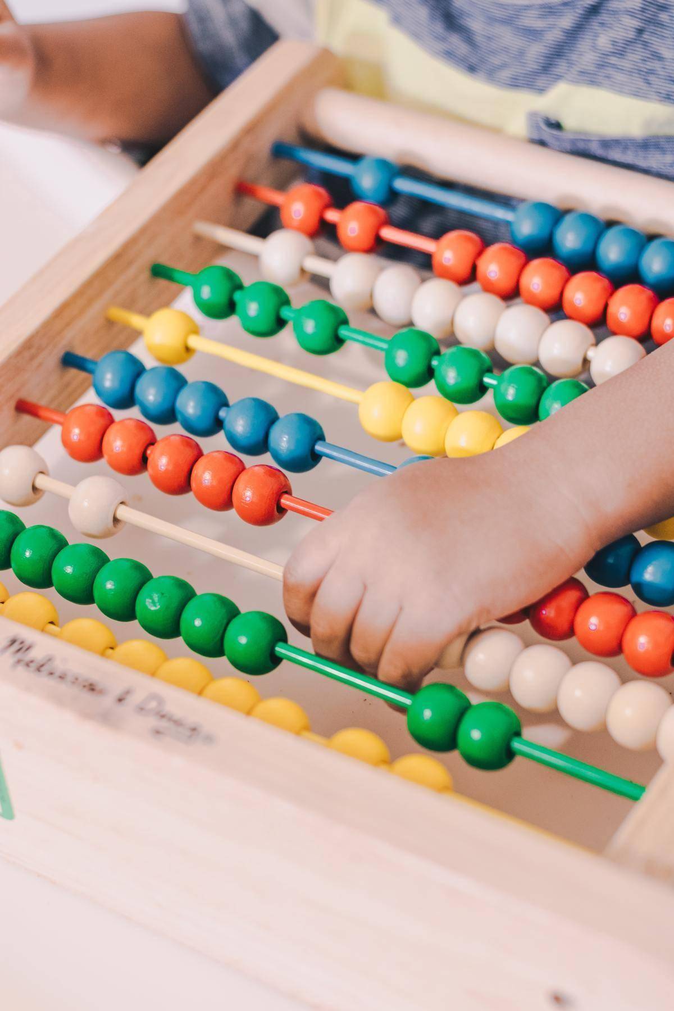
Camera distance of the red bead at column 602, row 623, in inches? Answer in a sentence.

The depth of the red bead at column 602, row 623 is 18.9 inches.

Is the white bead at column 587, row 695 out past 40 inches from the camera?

nope

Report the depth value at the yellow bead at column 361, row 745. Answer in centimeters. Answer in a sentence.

The range from the camera to the yellow bead at column 361, row 745 is 46.5 centimeters.

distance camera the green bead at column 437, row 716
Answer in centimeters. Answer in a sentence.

The green bead at column 437, row 716 has a depth from the camera of 46.1 centimeters.

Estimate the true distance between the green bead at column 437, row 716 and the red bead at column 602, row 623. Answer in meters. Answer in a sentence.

The segment joining the green bead at column 437, row 716 and the red bead at column 602, row 623 has a length of 0.059 meters.

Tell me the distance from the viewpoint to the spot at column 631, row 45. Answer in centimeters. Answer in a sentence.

The distance between the lens and the spot at column 631, row 45 is 61.5 centimeters.

